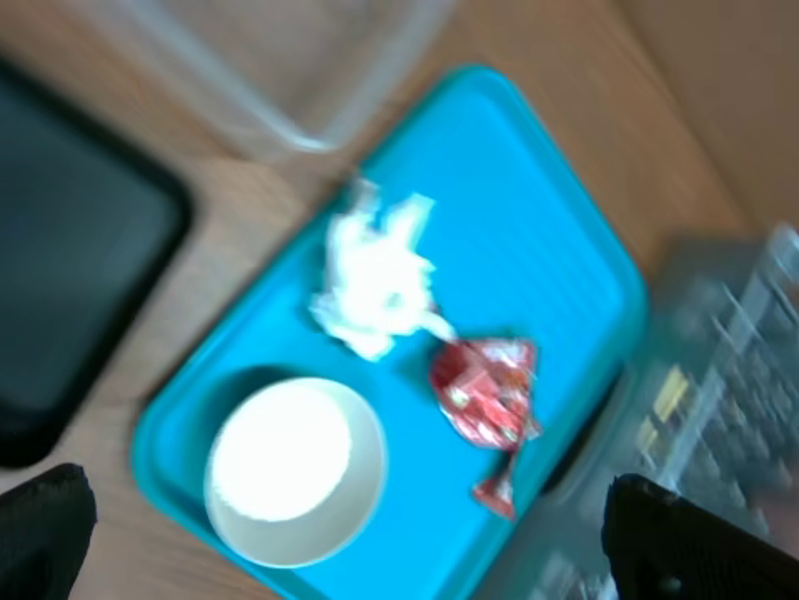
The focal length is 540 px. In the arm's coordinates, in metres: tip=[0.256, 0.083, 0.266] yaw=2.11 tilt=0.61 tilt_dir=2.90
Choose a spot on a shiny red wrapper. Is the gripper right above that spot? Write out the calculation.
Shiny red wrapper: at (483, 369)
Going straight down, the gripper lands at: (155, 339)
Gap right in the image ≈ 0.246 m
Gap up in the image ≈ -0.031 m
Image right, in the arm's axes = (cos(yaw), sin(yaw)) = (cos(2.11), sin(2.11)) = (-0.513, 0.858)
Image up, in the arm's axes = (-sin(yaw), cos(yaw)) = (-0.858, -0.513)
Move = gap right × image right + gap up × image up = 0.246 × (-0.513, 0.858) + (-0.031) × (-0.858, -0.513) = (-0.100, 0.227) m
New position = tip + move = (0.256, 0.083) + (-0.100, 0.227) = (0.156, 0.310) m
Length of the move = √((-0.100)² + 0.227²) = 0.248 m
Lined up (within 0.02 m)? 0.248 ≥ 0.02, so no
